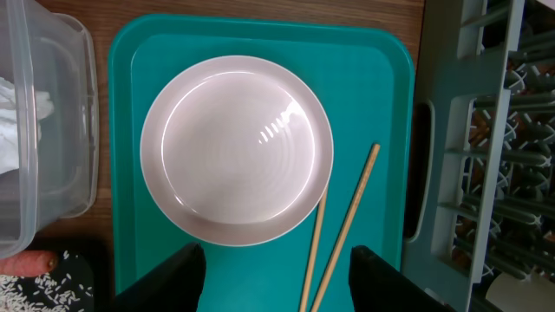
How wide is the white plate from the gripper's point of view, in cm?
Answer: 18.5 cm
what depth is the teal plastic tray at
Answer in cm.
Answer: 29.9 cm
